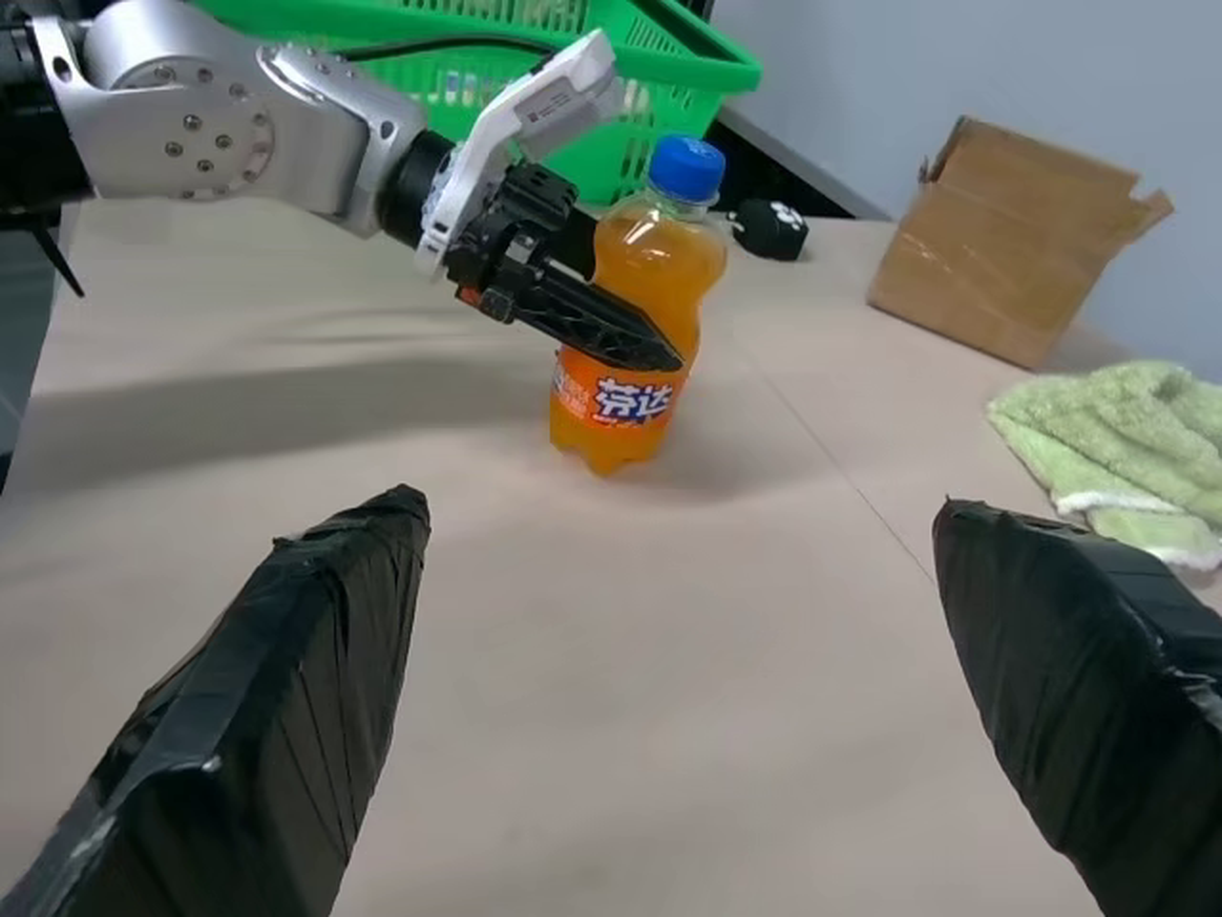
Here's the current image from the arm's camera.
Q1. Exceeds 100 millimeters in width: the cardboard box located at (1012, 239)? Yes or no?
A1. Yes

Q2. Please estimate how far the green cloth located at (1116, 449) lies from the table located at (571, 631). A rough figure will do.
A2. They're about 33 centimeters apart.

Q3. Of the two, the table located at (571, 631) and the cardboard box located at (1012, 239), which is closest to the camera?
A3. That's the table.

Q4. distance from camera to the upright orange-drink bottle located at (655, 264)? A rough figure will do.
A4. I'd say 30 centimeters.

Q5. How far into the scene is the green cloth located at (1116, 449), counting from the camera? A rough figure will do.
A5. It's roughly 41 centimeters from the lens.

